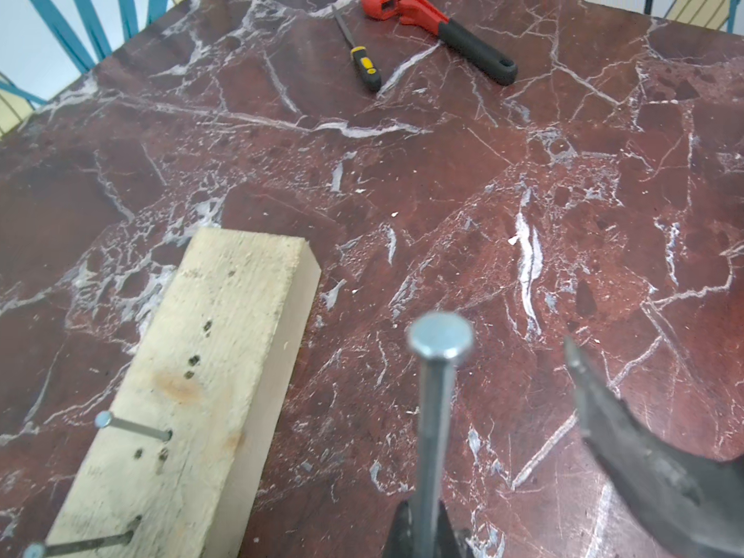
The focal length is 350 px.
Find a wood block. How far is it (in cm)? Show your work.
Position in the image: (179, 425)
Opposite edges: (116, 395), (264, 462)
Size in the image = sqrt((264 - 116)**2 + (462 - 395)**2) = 162 px
Real size ~ 9.0 cm
Distance = focal length * real size / size in the image = 350 * 9.0 / 162 = 19.4 cm
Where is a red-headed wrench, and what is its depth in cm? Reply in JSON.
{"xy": [440, 32], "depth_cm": 39.4}
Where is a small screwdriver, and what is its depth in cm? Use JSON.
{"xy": [362, 51], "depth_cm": 38.0}
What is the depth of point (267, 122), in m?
0.355
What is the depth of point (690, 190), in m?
0.302
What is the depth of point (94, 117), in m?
0.365
